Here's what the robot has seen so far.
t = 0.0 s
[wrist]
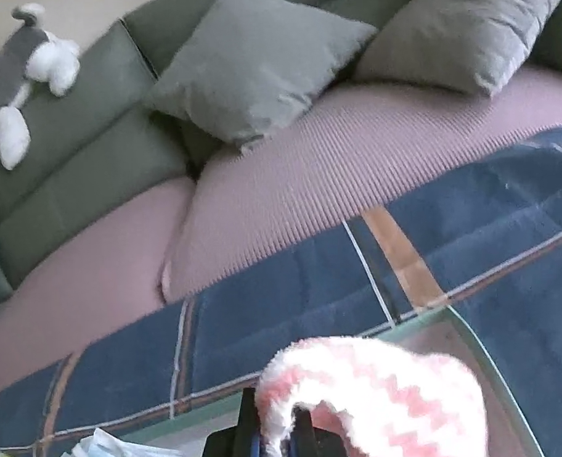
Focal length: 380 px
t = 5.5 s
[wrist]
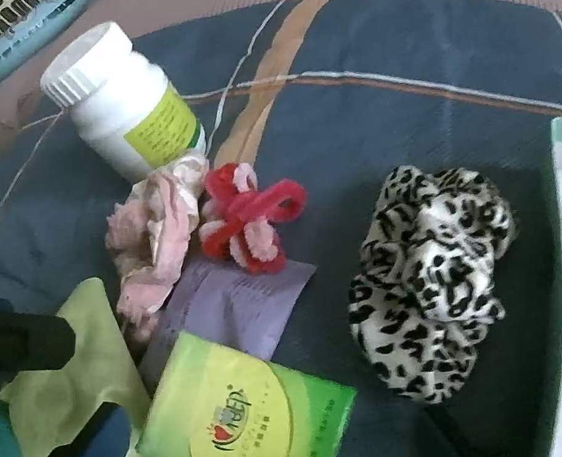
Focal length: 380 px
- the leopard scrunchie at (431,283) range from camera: 10.1 cm
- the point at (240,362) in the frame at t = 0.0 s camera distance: 30.2 cm
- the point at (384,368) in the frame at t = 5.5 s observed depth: 10.6 cm
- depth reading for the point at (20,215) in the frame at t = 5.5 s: 26.1 cm
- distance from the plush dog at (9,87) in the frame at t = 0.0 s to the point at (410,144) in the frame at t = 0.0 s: 116.1 cm
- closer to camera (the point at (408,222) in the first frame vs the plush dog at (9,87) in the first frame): the point at (408,222) in the first frame
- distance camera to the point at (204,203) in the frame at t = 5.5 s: 17.2 cm
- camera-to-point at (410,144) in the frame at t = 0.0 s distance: 46.6 cm
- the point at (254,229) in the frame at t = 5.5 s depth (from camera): 15.3 cm
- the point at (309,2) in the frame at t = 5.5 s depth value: 29.3 cm
